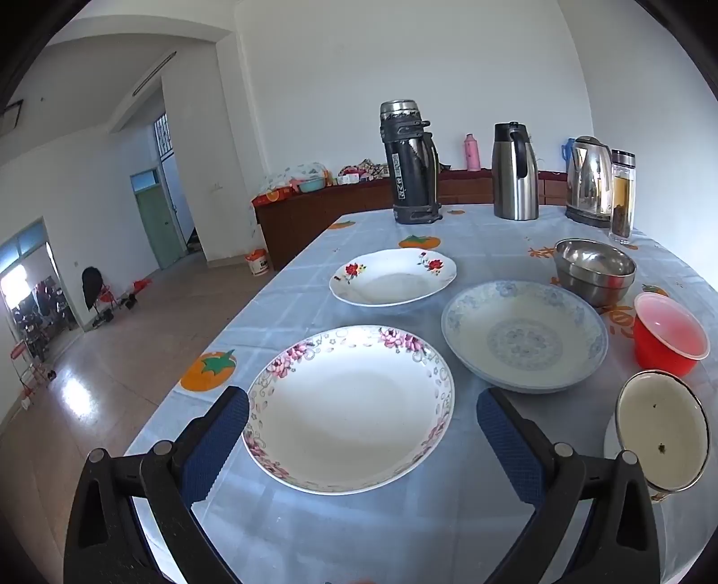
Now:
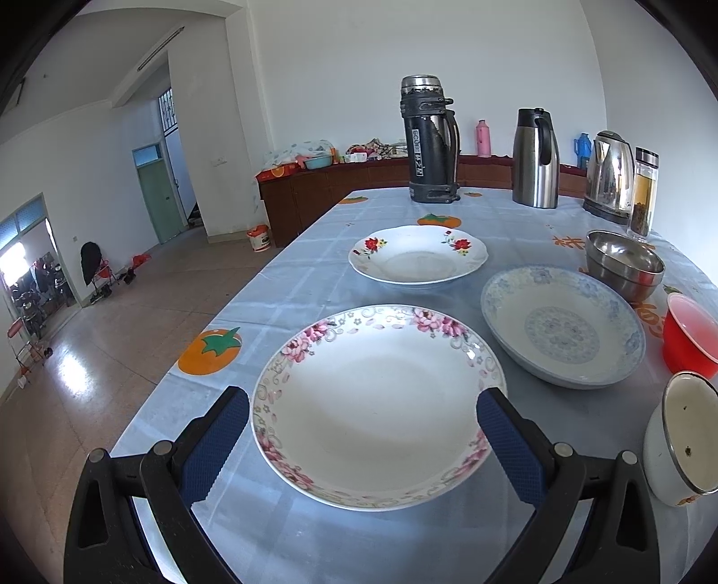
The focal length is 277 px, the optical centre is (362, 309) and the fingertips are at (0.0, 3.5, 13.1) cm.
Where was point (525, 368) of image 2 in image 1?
[481, 377]
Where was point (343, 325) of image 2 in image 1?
[320, 345]
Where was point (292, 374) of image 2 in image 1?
[276, 388]
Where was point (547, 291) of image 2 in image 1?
[513, 303]
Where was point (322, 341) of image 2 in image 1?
[302, 359]
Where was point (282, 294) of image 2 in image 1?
[272, 319]
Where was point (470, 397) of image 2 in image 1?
[427, 403]
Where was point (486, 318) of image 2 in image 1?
[444, 333]
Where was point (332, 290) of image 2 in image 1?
[316, 314]
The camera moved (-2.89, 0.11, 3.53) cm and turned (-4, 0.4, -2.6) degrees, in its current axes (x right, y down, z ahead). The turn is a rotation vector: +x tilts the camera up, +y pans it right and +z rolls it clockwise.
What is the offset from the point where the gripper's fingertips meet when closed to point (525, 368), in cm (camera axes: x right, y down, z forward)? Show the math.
In image 1: (481, 377)
Lens distortion: too large to triangulate
Depth: about 17.4 cm
Right of the camera: about 12.0 cm
Down from the camera: about 4.3 cm
From the fingertips = (right, down, depth) - fingertips = (12.0, 4.3, 17.4) - (0.0, 3.5, 13.1) = (12.0, 0.8, 4.3) cm
Between the fingers? no
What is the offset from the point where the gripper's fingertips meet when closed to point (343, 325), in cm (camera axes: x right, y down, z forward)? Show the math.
In image 1: (320, 345)
Lens distortion: small
With the camera's turn undone = (320, 345) rotated by (4, -0.4, 2.6) degrees = (317, 324)
Disparity in x = 317 - 343 = -26 px
Pixels from centre = 317 - 362 = -45 px
Depth = (focal length * move right - pixels from centre * move ahead) / disparity = (277 * (-2.89) - (-45) * 3.53) / (-26) = (-800.53 - (-158.85)) / (-26) = -641.68 / (-26) = 24.7 cm
Right of the camera = (x - centre x) * depth / focal length = (343 - 362) * 24.7 / 277 = -1.7 cm
Down from the camera = (y - centre y) * depth / focal length = (325 - 309) * 24.7 / 277 = 1.4 cm
From the fingertips = (right, down, depth) - fingertips = (-1.7, 1.4, 24.7) - (0.0, 3.5, 13.1) = (-1.7, -2.1, 11.6) cm
Between the fingers? no
